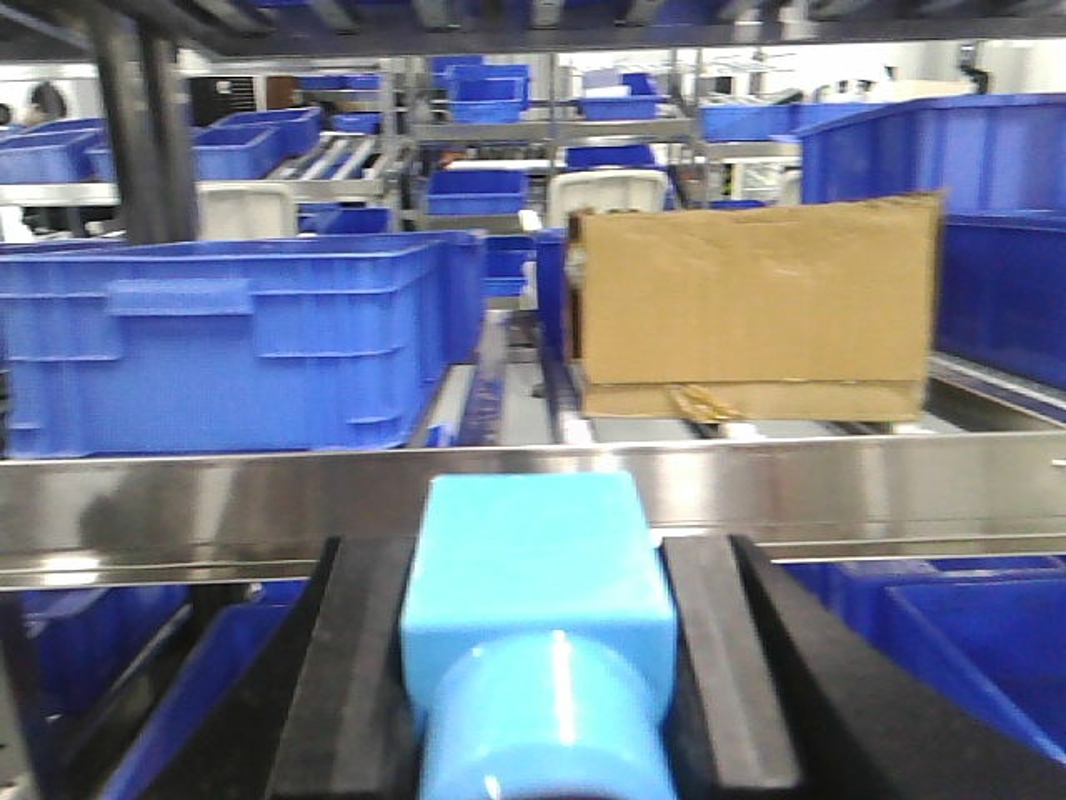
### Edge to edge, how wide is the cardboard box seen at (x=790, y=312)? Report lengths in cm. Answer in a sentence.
For the cardboard box seen at (x=790, y=312), the width is 18.6 cm.

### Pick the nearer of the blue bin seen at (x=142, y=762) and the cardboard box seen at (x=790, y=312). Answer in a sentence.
Of the blue bin seen at (x=142, y=762) and the cardboard box seen at (x=790, y=312), the camera is closer to the cardboard box.

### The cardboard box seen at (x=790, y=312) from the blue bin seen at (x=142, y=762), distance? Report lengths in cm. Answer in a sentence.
The distance of the cardboard box seen at (x=790, y=312) from the blue bin seen at (x=142, y=762) is about 102.5 cm.

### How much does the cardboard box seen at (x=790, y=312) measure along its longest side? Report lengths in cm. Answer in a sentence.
The estimate for the length of the cardboard box seen at (x=790, y=312) is 29.8 cm.

